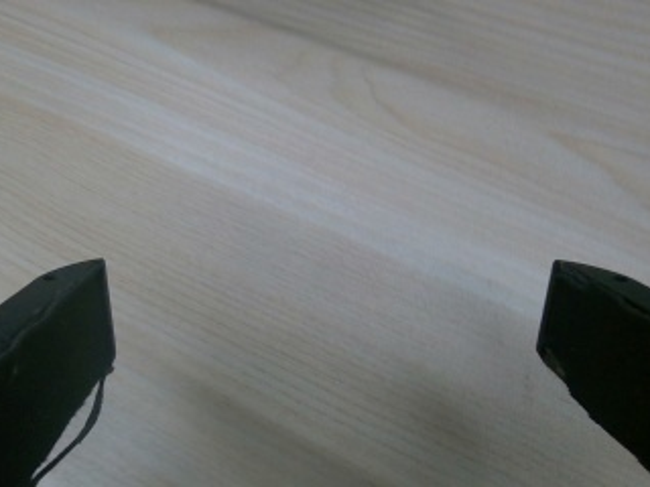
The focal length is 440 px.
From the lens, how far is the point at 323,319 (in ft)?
0.436

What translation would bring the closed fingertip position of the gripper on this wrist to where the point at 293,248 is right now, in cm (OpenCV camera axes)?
(-0.9, -0.5, 3.0)

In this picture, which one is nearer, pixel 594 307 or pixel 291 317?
pixel 594 307

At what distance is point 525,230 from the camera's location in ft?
0.497

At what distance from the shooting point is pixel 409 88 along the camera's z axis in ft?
0.574

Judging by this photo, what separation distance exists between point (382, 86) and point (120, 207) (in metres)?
0.108

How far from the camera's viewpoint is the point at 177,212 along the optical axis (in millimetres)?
145

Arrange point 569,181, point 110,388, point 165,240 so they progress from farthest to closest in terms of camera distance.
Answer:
point 569,181 → point 165,240 → point 110,388

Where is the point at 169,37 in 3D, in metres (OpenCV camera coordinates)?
(-0.066, -0.087, 0.181)

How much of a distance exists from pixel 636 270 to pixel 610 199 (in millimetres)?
26

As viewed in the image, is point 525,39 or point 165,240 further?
point 525,39

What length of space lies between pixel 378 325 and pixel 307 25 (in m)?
0.132

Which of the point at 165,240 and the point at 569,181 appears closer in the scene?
the point at 165,240

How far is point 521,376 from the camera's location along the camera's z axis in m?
0.130

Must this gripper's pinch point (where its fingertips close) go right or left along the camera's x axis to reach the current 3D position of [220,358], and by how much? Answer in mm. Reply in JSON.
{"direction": "left", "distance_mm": 29}

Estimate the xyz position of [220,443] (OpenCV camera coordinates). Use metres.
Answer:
(-0.028, 0.054, 0.116)

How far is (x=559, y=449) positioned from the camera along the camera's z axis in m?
0.123

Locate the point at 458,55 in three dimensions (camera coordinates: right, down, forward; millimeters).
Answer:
(54, -76, 184)

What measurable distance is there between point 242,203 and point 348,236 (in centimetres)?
3.7

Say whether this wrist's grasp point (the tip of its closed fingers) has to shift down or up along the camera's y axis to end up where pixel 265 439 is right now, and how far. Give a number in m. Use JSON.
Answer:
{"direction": "down", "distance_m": 0.046}

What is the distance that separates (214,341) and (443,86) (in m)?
0.129

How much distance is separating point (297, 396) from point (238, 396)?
0.65 inches

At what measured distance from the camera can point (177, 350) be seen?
0.412 feet

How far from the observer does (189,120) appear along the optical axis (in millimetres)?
162

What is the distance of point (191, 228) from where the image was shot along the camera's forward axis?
0.469 feet

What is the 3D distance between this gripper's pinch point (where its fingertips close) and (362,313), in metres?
0.029

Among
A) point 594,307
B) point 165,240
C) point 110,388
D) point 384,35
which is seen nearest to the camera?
point 594,307
